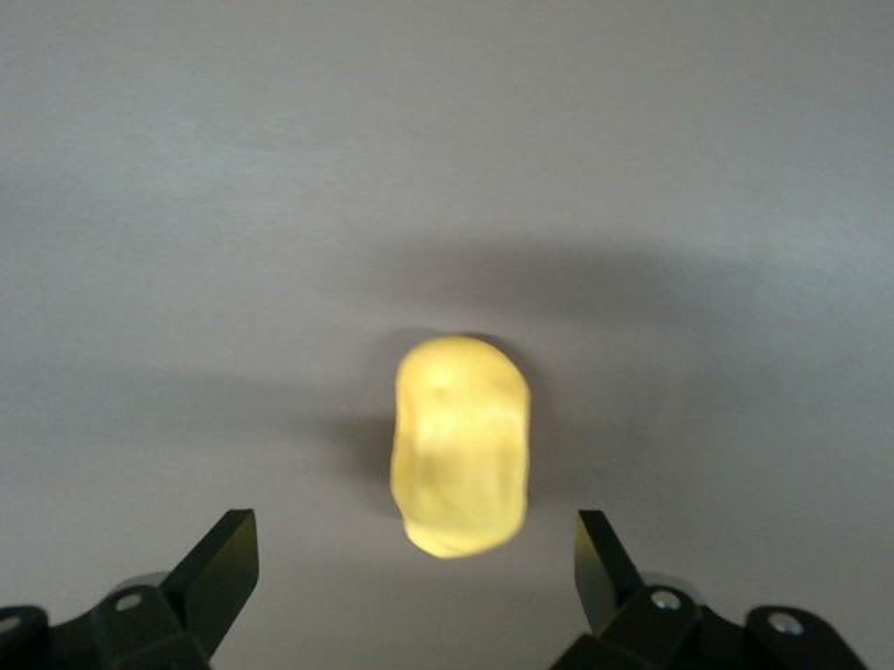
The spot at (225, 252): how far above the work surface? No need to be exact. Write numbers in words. Zero centimetres
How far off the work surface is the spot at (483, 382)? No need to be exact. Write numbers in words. Five centimetres
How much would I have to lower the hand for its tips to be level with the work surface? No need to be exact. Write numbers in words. Eight centimetres
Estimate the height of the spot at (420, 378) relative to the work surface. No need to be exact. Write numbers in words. Five centimetres
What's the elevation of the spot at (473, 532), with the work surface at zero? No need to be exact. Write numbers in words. Six centimetres
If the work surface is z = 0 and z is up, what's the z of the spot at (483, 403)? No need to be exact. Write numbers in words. Five centimetres
